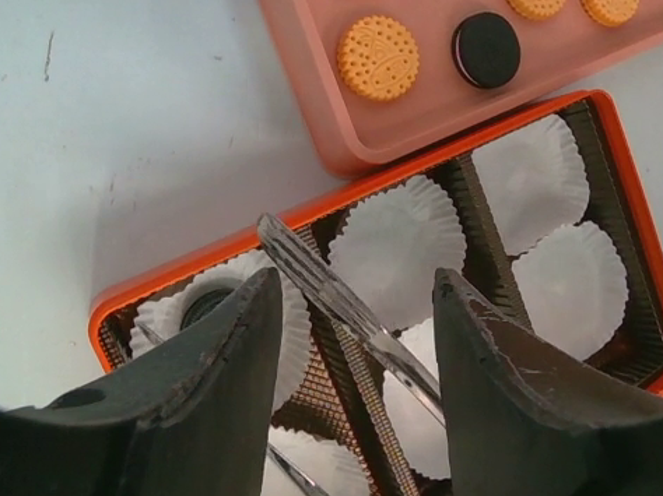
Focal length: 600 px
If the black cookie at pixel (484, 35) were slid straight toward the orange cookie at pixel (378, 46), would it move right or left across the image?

Left.

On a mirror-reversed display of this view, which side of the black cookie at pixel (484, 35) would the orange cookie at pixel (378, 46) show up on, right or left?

Right.

